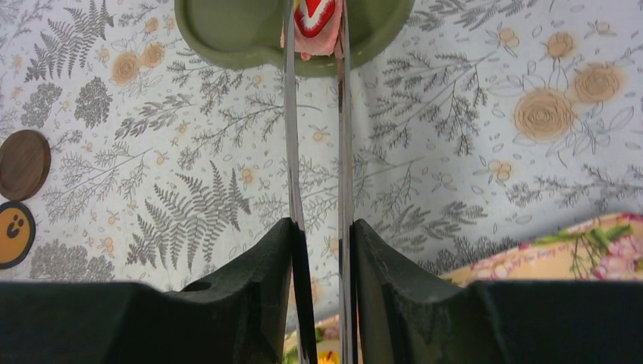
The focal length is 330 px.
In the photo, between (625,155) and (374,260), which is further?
(625,155)

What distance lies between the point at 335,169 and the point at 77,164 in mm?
315

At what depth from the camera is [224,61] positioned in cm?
32.4

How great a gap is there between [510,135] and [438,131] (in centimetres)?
5.3

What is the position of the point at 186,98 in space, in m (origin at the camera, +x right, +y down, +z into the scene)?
(-0.147, -0.092, 0.346)

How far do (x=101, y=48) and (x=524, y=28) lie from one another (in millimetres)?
454

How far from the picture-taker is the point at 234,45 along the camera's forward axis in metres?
0.321

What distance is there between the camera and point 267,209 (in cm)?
30.3

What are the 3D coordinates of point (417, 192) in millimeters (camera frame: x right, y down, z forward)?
(75, 6, 266)

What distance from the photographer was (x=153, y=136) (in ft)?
1.160

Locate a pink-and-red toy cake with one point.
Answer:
(312, 21)

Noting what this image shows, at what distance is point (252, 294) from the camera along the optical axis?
67 mm

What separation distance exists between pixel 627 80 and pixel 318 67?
9.16 inches

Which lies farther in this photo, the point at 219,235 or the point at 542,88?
the point at 219,235

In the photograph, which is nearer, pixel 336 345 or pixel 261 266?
pixel 261 266

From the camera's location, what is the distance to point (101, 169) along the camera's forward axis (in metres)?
0.370

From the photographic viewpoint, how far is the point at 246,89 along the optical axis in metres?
0.326

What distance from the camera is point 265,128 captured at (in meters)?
0.314
